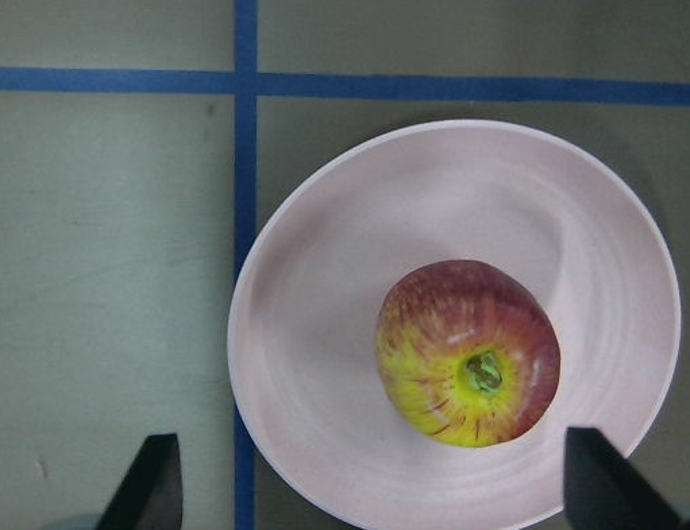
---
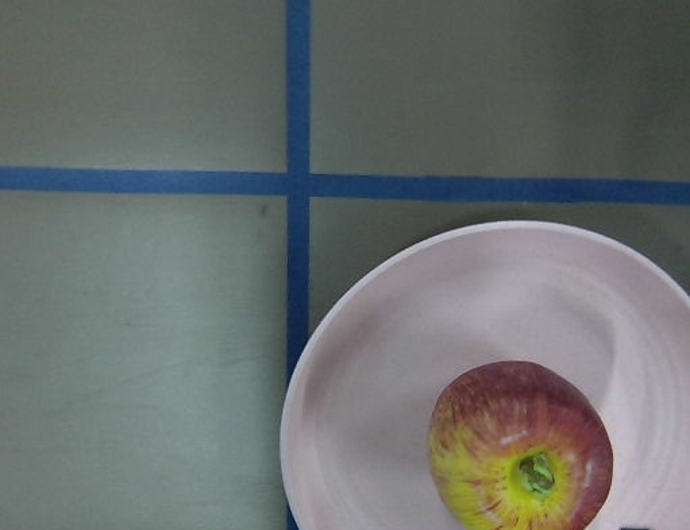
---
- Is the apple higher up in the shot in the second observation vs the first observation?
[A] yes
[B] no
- B
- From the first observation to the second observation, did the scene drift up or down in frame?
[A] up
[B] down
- B
